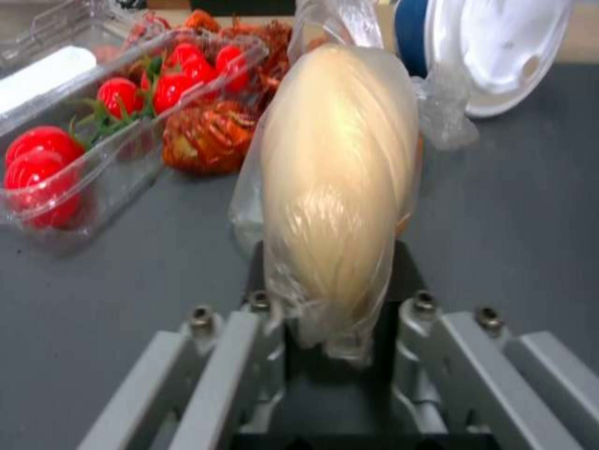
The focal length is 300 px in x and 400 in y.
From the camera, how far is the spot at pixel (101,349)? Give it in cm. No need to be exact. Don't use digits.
Eleven centimetres
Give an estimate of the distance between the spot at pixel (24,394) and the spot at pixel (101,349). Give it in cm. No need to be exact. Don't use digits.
Two centimetres
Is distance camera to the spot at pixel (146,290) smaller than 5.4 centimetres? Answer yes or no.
No
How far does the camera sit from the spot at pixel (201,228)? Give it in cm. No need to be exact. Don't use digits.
Fifteen centimetres
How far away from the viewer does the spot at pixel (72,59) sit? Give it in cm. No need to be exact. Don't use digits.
Twenty-six centimetres
